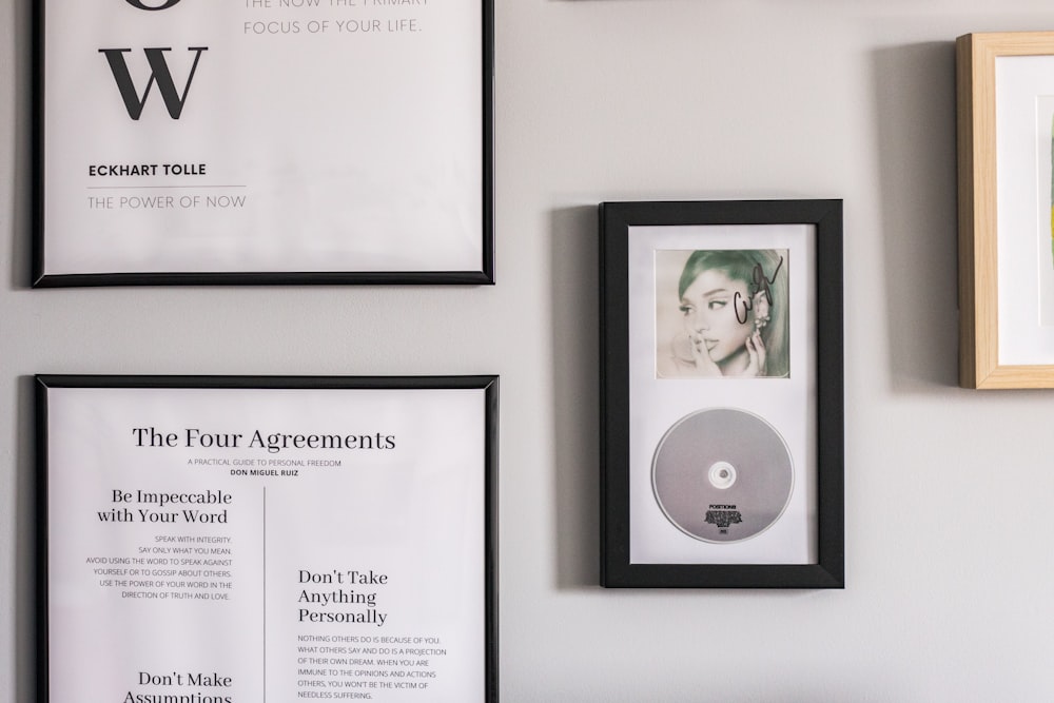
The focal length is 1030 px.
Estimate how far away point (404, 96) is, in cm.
87.6
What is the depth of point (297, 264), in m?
0.884
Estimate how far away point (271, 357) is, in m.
0.895
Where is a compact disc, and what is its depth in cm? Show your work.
Position in the image: (722, 474)
Edge pixels: (651, 470), (793, 479)
Apparent size = √((793 - 651)² + (479 - 470)²) = 142 px
True size ≈ 12.0 cm
Depth = focal length × true size / apparent size = 1030 × 12.0 / 142 = 87.0 cm
